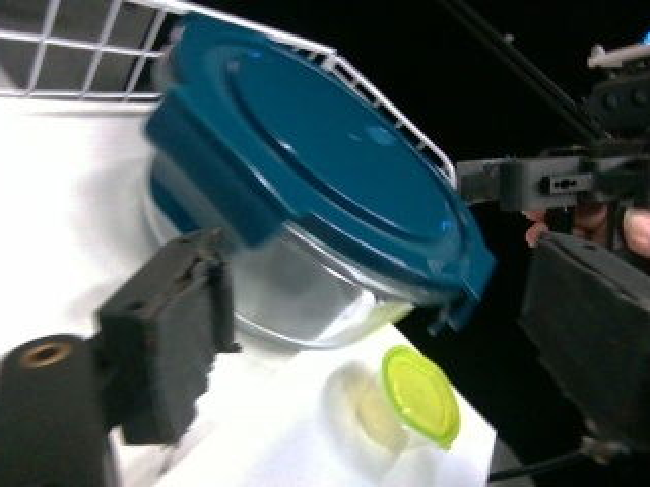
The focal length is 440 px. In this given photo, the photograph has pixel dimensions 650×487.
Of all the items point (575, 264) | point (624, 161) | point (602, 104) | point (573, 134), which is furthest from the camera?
point (573, 134)

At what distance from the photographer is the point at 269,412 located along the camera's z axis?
1.286 ft

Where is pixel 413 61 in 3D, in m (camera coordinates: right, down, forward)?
(0.229, -0.469, 1.130)

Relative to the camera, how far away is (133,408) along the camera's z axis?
2.91 inches

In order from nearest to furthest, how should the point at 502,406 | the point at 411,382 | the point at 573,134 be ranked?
the point at 411,382 → the point at 573,134 → the point at 502,406

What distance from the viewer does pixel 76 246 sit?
1.247 feet

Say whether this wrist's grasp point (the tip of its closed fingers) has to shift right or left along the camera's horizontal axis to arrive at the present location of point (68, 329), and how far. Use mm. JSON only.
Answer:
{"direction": "left", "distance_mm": 198}

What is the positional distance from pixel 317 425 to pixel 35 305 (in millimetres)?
256

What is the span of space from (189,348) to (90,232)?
0.37m

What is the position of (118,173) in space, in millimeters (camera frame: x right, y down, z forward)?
(-217, -74, 471)

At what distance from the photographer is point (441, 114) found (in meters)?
1.13

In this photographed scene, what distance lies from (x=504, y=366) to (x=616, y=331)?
1.32m

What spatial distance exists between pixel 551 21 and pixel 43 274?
113.3 centimetres

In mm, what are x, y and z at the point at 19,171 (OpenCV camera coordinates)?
(-271, -64, 396)

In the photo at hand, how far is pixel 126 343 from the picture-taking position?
0.07 metres

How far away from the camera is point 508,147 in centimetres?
108.1

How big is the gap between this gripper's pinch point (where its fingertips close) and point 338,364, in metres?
0.40

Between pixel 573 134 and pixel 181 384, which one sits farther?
pixel 573 134

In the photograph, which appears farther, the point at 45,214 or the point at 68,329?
the point at 45,214

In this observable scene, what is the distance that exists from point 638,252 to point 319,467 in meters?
0.30

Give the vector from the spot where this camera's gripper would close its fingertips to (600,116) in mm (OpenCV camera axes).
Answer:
(155, -79, 151)

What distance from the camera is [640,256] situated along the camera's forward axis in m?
0.25

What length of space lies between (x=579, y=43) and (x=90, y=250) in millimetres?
1097

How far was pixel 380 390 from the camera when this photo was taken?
42.4 cm

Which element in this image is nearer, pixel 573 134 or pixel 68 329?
pixel 68 329

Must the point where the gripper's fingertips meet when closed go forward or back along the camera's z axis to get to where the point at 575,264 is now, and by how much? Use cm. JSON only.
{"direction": "back", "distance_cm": 2.8}

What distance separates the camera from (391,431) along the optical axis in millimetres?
428
